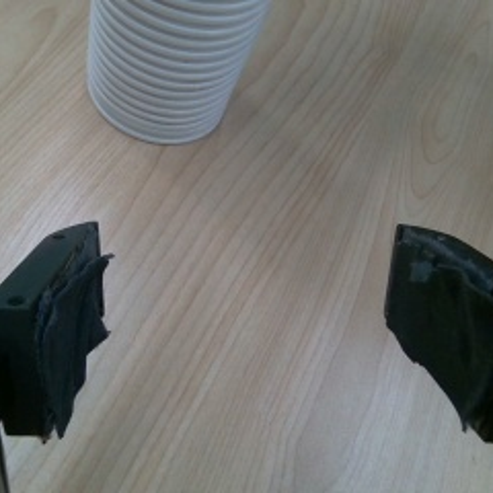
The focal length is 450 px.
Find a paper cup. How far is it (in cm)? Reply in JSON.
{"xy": [169, 46], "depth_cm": 16.8}
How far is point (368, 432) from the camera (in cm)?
18.2
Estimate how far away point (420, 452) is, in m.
0.183
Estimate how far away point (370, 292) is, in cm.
21.1
